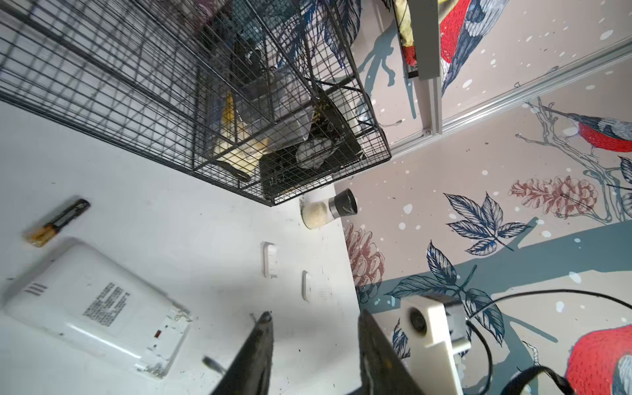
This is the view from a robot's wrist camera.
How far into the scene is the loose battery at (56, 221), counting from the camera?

17.5cm

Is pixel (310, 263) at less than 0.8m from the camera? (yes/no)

Yes

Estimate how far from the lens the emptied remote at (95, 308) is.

17.4cm

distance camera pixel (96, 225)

20.3cm

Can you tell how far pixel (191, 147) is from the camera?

32.3cm

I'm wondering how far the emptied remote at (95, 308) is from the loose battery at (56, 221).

7.1cm

